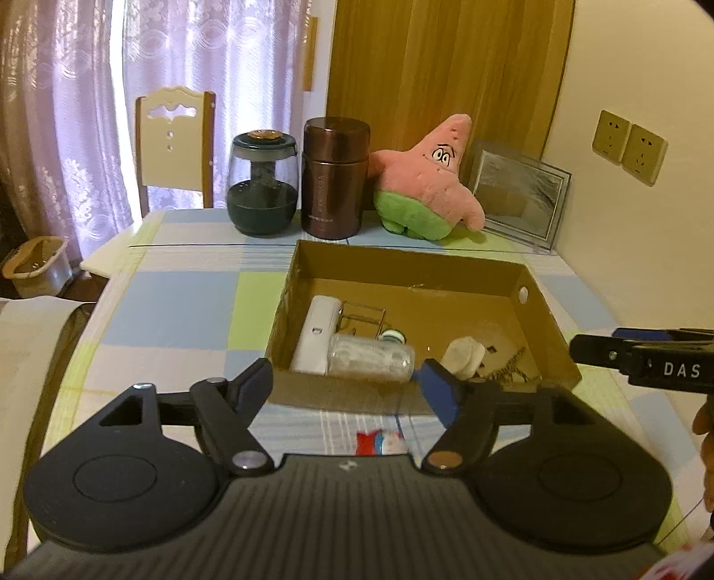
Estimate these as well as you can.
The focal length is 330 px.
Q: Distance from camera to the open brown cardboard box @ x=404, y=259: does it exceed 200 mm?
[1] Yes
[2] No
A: 1
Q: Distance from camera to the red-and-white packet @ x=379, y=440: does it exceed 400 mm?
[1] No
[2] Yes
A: 1
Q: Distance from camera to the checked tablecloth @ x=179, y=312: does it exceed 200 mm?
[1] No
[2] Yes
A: 2
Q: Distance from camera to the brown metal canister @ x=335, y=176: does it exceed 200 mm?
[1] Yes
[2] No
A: 1
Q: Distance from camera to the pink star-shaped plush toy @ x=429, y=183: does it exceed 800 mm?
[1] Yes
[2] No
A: 2
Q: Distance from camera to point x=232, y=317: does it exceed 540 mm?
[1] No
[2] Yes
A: 1
